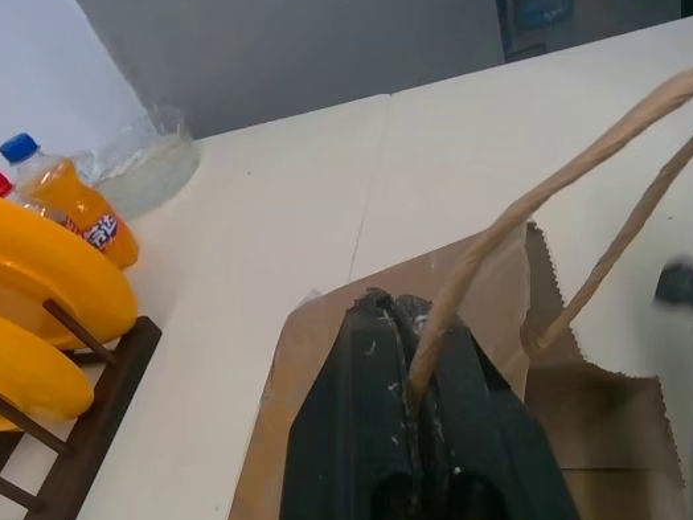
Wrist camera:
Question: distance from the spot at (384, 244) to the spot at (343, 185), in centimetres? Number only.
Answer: 10.9

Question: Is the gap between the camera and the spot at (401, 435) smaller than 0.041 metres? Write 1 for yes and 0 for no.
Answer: 0

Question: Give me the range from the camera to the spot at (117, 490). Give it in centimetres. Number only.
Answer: 35.0

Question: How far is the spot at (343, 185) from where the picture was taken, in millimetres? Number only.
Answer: 510

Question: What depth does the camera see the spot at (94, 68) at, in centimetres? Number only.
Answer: 76.8

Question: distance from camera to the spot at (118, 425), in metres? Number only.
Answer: 0.387

